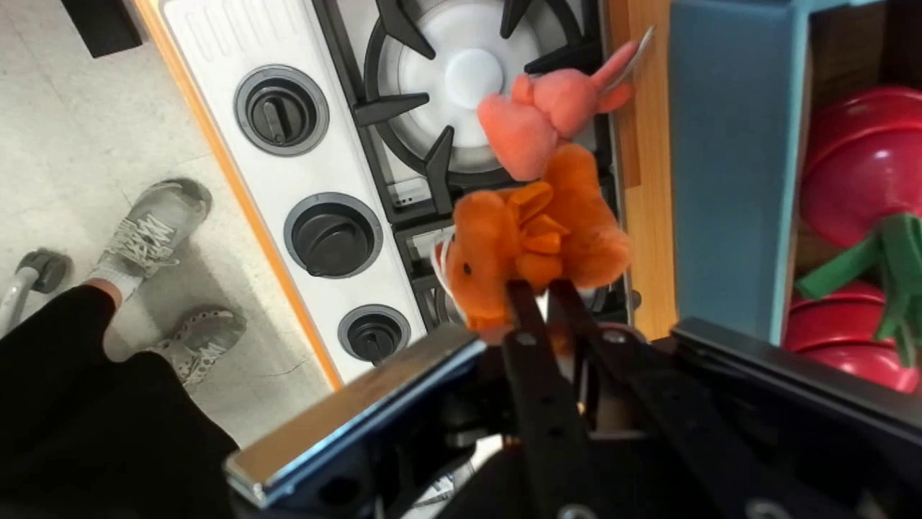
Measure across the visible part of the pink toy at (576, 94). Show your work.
True span ~ 9.1 cm
Opposite edges: (493, 150), (643, 49)
Apparent span = sqrt((643 - 493)**2 + (150 - 49)**2) = 181 px
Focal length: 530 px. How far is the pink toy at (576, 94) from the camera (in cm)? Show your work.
Depth = focal length * true span / apparent span = 530 * 9.1 / 181 = 26.6 cm
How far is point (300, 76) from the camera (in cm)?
26.7
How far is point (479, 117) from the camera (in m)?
0.262
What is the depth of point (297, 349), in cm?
109.2
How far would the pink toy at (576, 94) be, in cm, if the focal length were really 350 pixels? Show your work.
Depth = focal length * true span / apparent span = 350 * 9.1 / 181 = 17.6 cm
